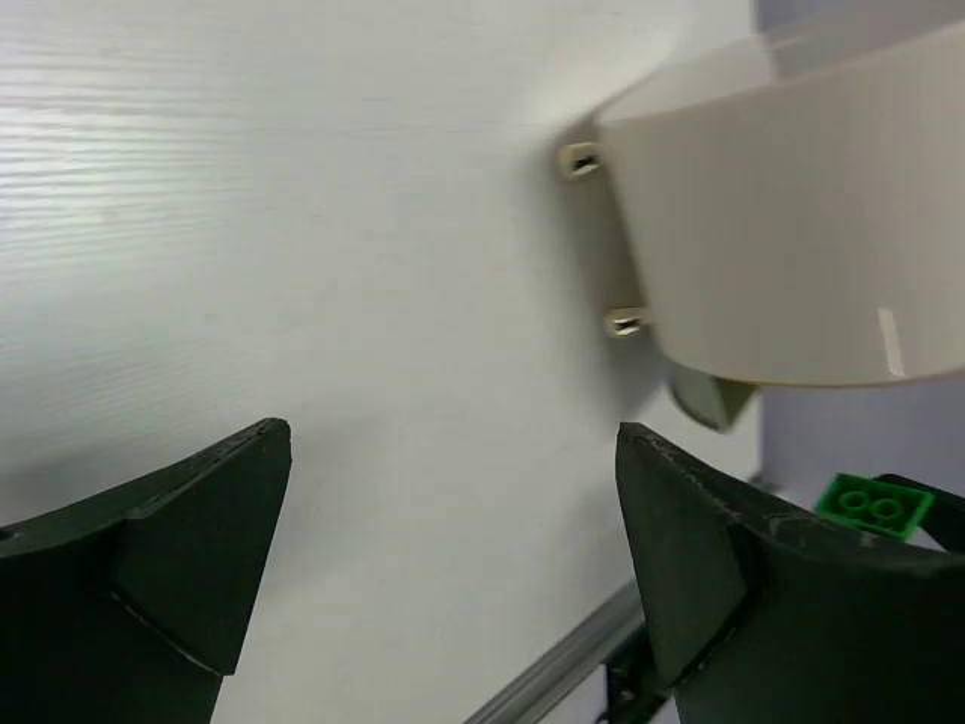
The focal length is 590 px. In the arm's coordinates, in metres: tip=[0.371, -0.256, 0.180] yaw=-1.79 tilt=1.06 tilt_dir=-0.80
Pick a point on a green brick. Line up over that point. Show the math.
Green brick: at (882, 509)
Spot straight below the gripper: (209, 386)
Gap right in the picture ≈ 0.276 m
Gap up in the picture ≈ -0.071 m
Picture right, in the arm's axes = (cos(yaw), sin(yaw)) = (cos(-1.79), sin(-1.79)) = (-0.217, -0.976)
Picture up, in the arm's axes = (-sin(yaw), cos(yaw)) = (0.976, -0.217)
Move = gap right × picture right + gap up × picture up = 0.276 × (-0.217, -0.976) + (-0.071) × (0.976, -0.217) = (-0.129, -0.254) m
Target = tip + move = (0.371, -0.256) + (-0.129, -0.254) = (0.242, -0.510) m
Distance to move = √((-0.129)² + (-0.254)²) = 0.285 m
Lined up already (within 0.02 m)? 0.285 ≥ 0.02, so no
